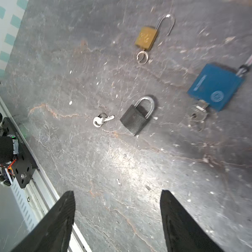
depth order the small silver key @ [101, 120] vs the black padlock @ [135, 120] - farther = The small silver key.
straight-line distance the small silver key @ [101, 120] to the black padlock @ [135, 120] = 6.3 cm.
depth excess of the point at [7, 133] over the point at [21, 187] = 5.0 cm.
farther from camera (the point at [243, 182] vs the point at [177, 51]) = The point at [177, 51].
